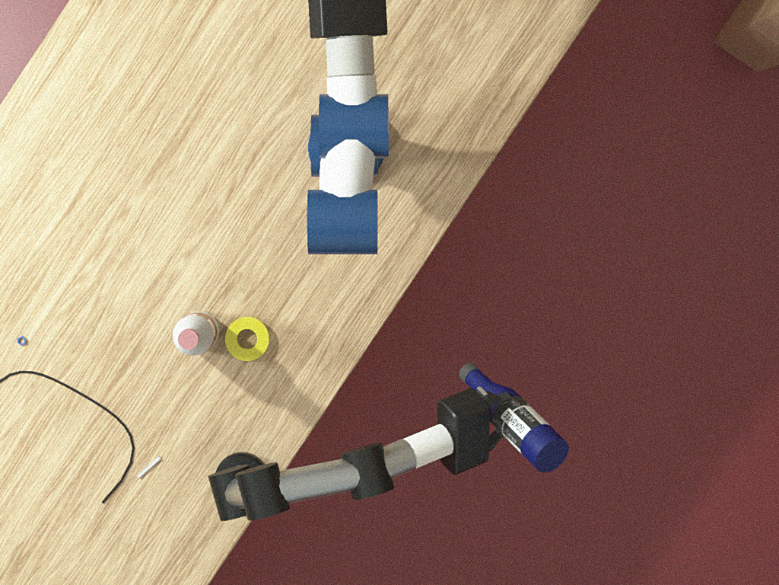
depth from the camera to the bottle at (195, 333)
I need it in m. Approx. 3.73 m.
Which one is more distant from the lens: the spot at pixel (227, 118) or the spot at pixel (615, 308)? The spot at pixel (615, 308).
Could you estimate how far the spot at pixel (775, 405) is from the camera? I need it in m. Approx. 4.61 m.
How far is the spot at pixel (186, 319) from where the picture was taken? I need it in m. Approx. 3.81 m.
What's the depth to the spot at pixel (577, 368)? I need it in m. Approx. 4.61 m.
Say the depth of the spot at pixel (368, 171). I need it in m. Approx. 3.59 m.
